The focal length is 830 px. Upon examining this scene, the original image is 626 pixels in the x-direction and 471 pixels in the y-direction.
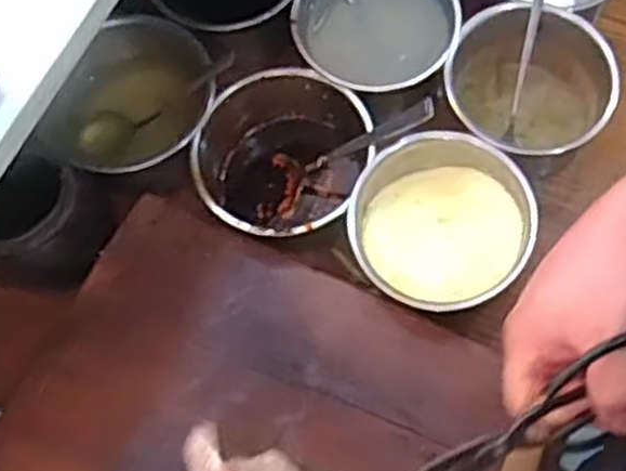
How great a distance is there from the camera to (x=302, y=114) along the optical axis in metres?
0.689

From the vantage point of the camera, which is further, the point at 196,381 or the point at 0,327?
the point at 0,327

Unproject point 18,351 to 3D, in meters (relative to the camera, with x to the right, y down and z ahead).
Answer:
(-0.220, 0.086, 0.687)

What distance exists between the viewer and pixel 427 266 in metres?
0.599

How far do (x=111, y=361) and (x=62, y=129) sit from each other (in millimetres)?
191

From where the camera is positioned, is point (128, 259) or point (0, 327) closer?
point (128, 259)

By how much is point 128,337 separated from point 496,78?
0.359 m

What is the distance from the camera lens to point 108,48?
683mm

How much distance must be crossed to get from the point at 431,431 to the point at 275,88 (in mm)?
280

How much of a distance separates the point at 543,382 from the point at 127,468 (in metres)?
0.308

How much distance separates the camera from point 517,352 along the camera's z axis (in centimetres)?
43.9

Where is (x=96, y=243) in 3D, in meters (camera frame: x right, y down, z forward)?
(-0.160, 0.004, 0.665)

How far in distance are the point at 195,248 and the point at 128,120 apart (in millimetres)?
138

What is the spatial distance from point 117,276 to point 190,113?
0.525 feet

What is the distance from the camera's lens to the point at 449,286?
585 millimetres

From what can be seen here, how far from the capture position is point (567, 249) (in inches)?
16.78

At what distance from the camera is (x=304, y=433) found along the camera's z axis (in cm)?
58.8

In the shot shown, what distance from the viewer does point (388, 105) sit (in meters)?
0.658

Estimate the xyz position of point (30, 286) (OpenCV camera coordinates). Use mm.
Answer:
(-212, 37, 682)

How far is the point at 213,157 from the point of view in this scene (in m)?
0.639
